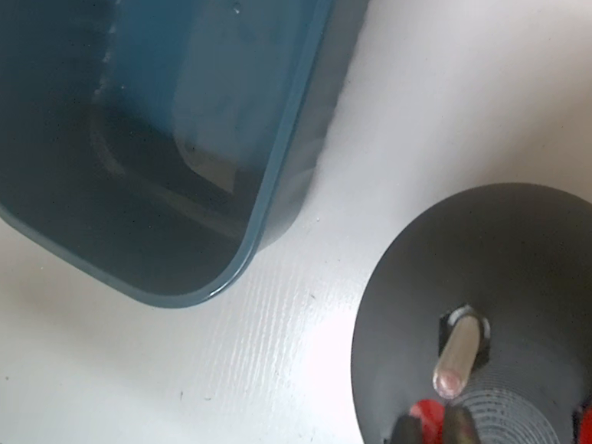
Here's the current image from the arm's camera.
line length the spot at x=87, y=170 to the spot at x=437, y=245 (metres): 0.228
deeper of the spot at x=87, y=170 and the spot at x=577, y=163: spot at x=87, y=170
lens-to-spot at x=437, y=245 distance (metres): 0.163
